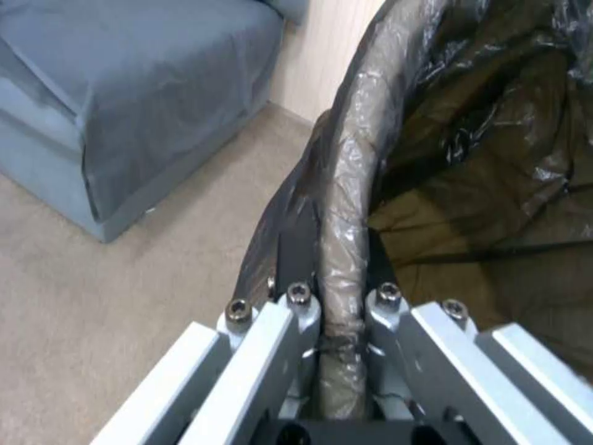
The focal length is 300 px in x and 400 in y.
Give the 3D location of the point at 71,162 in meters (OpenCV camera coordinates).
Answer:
(-0.422, -0.086, 0.560)

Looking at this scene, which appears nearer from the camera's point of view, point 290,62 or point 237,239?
point 237,239

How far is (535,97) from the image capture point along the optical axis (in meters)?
0.181

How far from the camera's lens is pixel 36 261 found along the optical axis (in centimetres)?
58.9

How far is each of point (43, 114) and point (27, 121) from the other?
2.44 inches

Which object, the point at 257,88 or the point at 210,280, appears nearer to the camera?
the point at 210,280

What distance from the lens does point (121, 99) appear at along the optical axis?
1.654 feet

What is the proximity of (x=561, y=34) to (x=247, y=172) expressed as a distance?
2.648 ft

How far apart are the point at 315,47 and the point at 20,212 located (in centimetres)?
91.2

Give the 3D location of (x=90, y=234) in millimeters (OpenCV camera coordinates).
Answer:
(-449, 18, 652)

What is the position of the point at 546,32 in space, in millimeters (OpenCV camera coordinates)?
(134, -77, 159)

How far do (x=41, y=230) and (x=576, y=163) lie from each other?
0.842 meters

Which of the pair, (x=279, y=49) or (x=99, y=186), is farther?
(x=279, y=49)

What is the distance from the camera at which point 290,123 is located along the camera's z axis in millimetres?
1151

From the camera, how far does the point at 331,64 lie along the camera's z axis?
1.073 meters

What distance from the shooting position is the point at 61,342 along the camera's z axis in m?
0.512

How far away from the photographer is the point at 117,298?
0.580 meters

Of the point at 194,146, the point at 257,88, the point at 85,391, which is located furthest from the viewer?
the point at 257,88

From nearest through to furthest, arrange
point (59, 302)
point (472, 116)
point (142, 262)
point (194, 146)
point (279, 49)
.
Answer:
point (472, 116) < point (59, 302) < point (142, 262) < point (194, 146) < point (279, 49)

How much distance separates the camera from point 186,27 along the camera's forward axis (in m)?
0.675

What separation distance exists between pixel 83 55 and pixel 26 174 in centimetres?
30.7

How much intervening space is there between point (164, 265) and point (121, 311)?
0.360ft

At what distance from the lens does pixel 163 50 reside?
587 millimetres
